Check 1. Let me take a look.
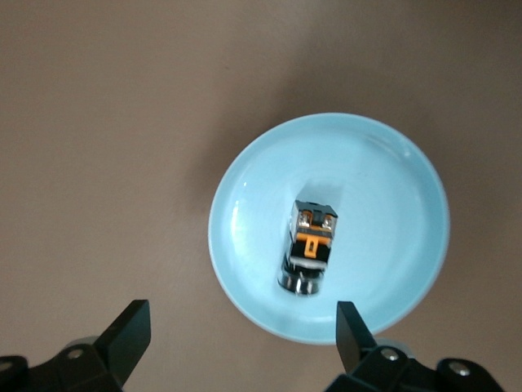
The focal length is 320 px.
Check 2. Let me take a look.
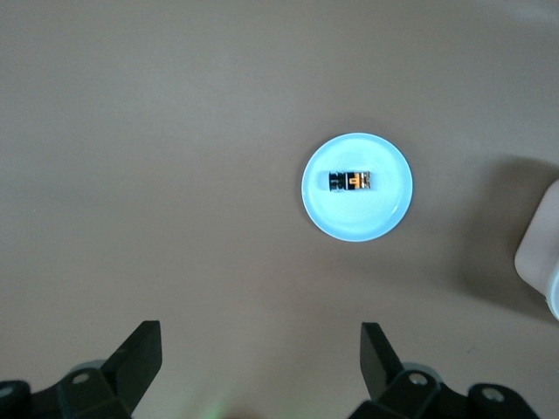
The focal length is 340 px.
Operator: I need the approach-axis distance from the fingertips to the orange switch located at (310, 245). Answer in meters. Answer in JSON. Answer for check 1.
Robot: {"result_m": 0.065}
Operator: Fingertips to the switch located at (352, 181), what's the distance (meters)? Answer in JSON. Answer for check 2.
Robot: {"result_m": 0.428}
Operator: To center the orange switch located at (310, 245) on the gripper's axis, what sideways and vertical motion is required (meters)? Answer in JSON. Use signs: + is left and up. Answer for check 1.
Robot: {"left_m": -0.044, "up_m": 0.024}
